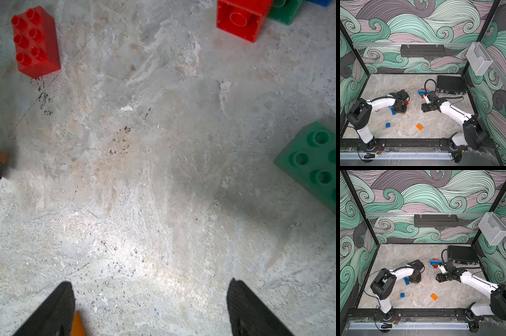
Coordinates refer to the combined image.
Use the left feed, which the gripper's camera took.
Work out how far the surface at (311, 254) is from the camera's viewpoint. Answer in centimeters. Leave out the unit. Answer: 16.9
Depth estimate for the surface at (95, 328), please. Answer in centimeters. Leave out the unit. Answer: 19.5
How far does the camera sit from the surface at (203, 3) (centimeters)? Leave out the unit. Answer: 18.3
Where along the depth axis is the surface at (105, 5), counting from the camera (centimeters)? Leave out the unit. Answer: 19.7
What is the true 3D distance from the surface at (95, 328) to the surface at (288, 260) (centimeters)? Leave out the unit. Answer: 16.9
